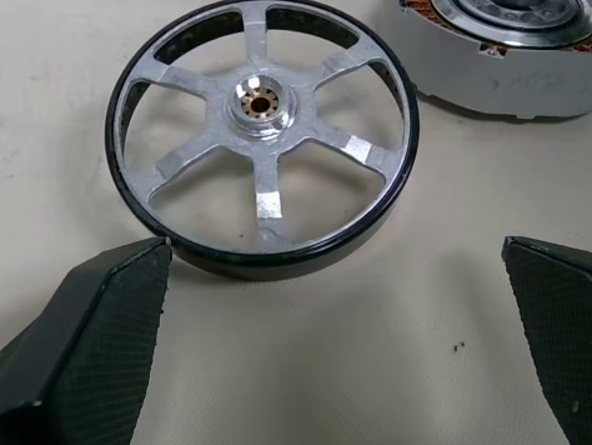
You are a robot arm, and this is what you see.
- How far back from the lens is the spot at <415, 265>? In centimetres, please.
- Approximately 13.0 cm.
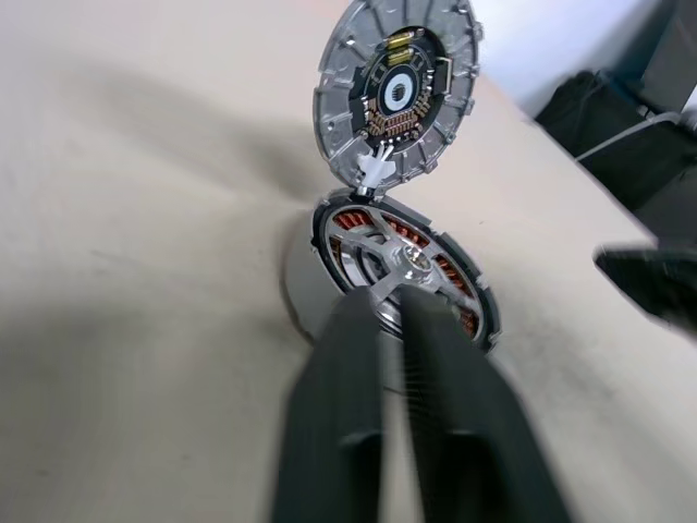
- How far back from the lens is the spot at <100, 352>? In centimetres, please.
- Approximately 11.8 cm.
